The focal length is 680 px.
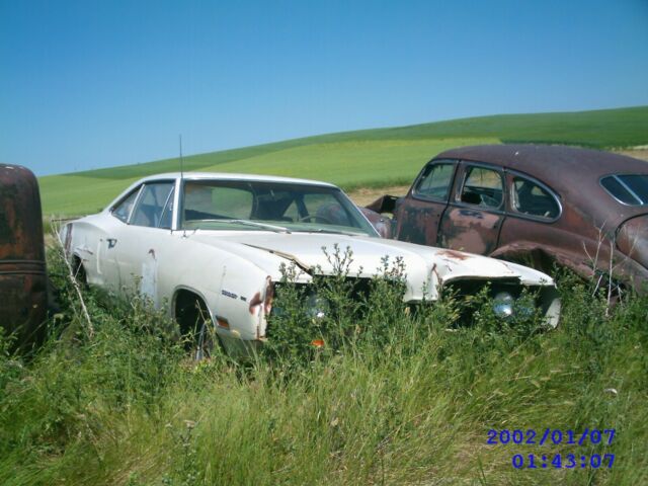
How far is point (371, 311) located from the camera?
12.3 feet

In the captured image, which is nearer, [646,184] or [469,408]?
[469,408]

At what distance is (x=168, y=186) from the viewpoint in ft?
17.7

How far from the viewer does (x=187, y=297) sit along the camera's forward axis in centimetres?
435

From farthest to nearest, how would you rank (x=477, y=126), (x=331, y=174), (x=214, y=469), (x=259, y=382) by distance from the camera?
(x=477, y=126) → (x=331, y=174) → (x=259, y=382) → (x=214, y=469)

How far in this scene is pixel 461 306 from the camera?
4.11 m

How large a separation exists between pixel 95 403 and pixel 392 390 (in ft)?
4.57

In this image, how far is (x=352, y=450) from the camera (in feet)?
9.39

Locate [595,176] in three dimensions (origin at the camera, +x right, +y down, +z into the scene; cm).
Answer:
(238, -58, 596)

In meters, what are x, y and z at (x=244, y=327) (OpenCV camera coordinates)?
(-0.42, 0.44, 3.57)

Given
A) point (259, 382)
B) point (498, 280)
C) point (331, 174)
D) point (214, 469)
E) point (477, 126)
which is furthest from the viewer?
point (477, 126)

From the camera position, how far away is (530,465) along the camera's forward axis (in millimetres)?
2973

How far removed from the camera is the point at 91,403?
3.20 m

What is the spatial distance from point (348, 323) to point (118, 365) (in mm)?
1176

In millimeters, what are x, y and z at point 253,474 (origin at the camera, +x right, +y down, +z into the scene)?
(-276, 907, 2672)

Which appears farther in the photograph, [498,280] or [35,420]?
[498,280]

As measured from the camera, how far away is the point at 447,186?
7191 millimetres

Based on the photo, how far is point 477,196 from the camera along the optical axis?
6.86m

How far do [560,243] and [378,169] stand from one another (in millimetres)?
24530

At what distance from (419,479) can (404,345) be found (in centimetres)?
86

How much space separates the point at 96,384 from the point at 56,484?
0.73m

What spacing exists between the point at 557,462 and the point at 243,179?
10.8 feet

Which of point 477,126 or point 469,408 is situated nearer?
point 469,408
